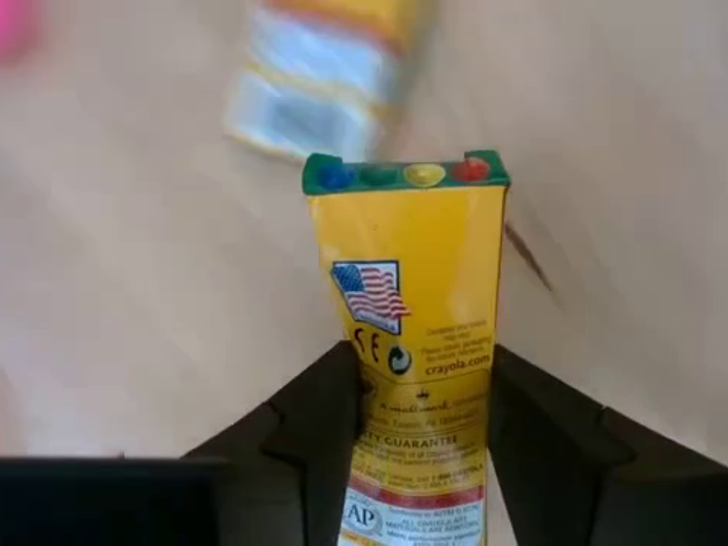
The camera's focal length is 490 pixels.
1. Say how far the yellow crayon box located at (410, 288) is from the spot at (655, 240). Answer in cm.
About 7 centimetres.
2. Could you figure out which of the yellow crayon box located at (410, 288) and the spot at (654, 279) is farther away?
The spot at (654, 279).
3. Say the depth of the spot at (40, 352). Answer in cm.
About 17 centimetres.
4. Depth comparison between the spot at (50, 219) and the spot at (560, 138): which is farther?
The spot at (50, 219).
5. Tell me the distance between the spot at (50, 219) and the spot at (624, 150). Answer in cm.
About 17 centimetres.
6. From the camera, how far is the spot at (440, 81) in cm?
About 13 centimetres.
